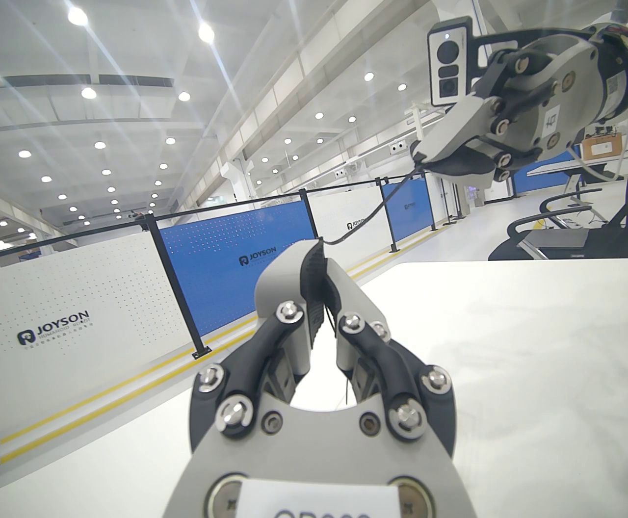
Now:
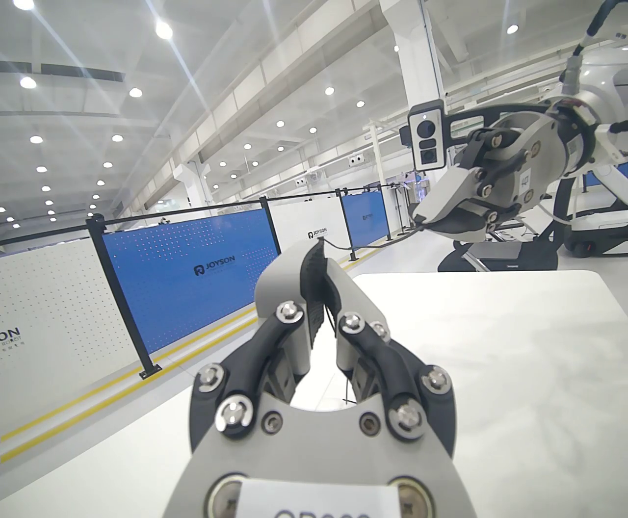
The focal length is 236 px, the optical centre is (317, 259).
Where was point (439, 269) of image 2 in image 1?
[490, 258]
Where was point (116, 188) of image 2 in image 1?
[172, 187]
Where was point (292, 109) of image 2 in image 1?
[331, 99]
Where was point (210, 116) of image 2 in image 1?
[252, 113]
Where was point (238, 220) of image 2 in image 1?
[279, 212]
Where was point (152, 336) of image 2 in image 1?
[204, 320]
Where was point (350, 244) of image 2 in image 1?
[391, 235]
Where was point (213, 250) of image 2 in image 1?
[255, 242]
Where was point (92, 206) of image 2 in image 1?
[152, 204]
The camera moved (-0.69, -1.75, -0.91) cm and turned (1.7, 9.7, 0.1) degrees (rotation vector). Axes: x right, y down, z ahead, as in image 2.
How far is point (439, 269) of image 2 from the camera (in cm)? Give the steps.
Match in image 1: (490, 258)
Lens distortion: small
Without the rotation = (490, 258) rotated by (-1.7, -9.7, -0.1) degrees = (435, 265)
Parallax in x = 435 − 439 = -4 px, too small to triangulate
Estimated depth ≈ 109.3 cm
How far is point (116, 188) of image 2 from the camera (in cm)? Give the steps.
Match in image 1: (172, 187)
Lens distortion: too large to triangulate
Estimated depth ≈ 549.0 cm
